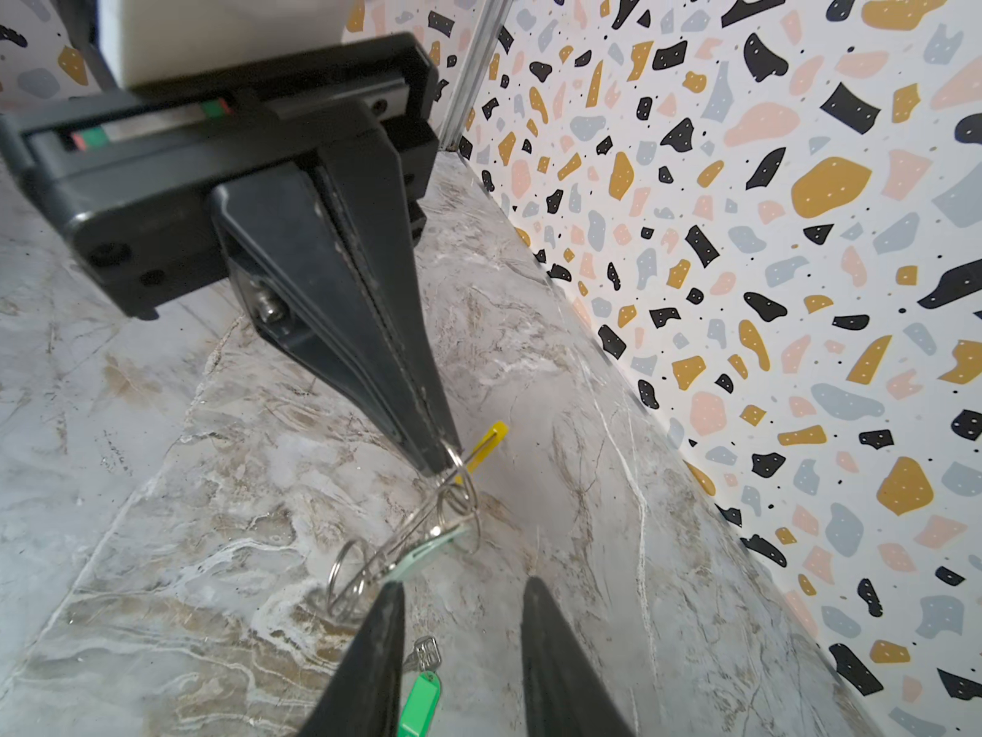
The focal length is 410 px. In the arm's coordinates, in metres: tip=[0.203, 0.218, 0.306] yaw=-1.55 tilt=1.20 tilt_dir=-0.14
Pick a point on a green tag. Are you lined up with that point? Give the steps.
Green tag: at (426, 689)
Going straight down, the gripper lands at: (305, 693)
Offset right in the image ≈ 0.092 m
Offset up in the image ≈ 0.004 m
Image right, in the arm's axes = (cos(yaw), sin(yaw)) = (cos(-1.55), sin(-1.55)) = (0.021, -1.000)
Image up, in the arm's axes = (-sin(yaw), cos(yaw)) = (1.000, 0.021)
Move = offset right · image right + offset up · image up = 0.092 · (0.021, -1.000) + 0.004 · (1.000, 0.021) = (0.006, -0.092) m
Goal = tip + move = (0.203, 0.218) + (0.006, -0.092) = (0.209, 0.126) m
Length of the move = √(0.006² + (-0.092)²) = 0.092 m
Lined up (within 0.02 m)? 0.092 ≥ 0.02, so no
